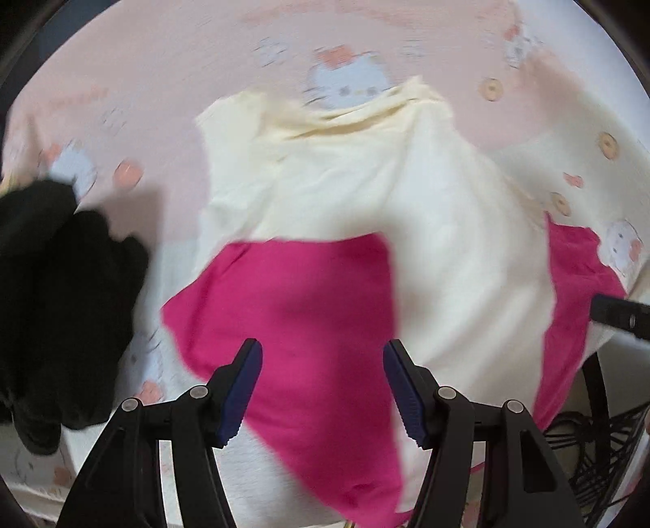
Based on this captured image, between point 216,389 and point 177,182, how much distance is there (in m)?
0.349

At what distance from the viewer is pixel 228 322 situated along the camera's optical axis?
234 millimetres

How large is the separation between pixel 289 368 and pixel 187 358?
106mm

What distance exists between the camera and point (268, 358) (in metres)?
0.225

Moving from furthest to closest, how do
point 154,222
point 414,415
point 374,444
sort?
point 154,222
point 374,444
point 414,415

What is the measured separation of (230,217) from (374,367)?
0.791 ft

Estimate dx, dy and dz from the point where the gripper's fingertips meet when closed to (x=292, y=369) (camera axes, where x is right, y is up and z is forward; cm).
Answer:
(-2.7, -5.4, 8.7)

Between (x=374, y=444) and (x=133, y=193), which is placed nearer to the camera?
(x=374, y=444)

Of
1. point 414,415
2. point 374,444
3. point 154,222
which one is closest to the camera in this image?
point 414,415

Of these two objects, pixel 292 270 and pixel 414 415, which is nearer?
pixel 414 415

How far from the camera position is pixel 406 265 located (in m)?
0.270

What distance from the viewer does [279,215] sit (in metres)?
0.301

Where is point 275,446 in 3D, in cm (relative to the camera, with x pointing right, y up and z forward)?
(-4.4, -16.5, 19.3)

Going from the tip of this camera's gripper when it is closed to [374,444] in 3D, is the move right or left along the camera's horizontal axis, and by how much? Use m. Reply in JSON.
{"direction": "right", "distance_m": 0.049}

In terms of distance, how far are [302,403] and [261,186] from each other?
264 mm

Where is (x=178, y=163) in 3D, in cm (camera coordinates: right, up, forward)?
(-22.4, 17.1, 31.6)

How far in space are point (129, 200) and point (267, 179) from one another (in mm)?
247

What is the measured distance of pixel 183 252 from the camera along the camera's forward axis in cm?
28.1

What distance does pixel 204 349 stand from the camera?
221 millimetres

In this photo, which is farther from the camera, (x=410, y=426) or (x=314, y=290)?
(x=314, y=290)

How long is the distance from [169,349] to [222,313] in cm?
8.0

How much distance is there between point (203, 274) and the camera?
24.9cm

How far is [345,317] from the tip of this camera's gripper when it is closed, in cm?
10.8

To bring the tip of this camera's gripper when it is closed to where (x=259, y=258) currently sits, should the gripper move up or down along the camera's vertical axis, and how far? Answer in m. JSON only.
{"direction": "up", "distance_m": 0.051}

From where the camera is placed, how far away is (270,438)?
195 mm

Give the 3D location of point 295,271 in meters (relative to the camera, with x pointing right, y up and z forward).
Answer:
(-0.026, 0.002, 0.253)

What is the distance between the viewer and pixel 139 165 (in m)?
0.299
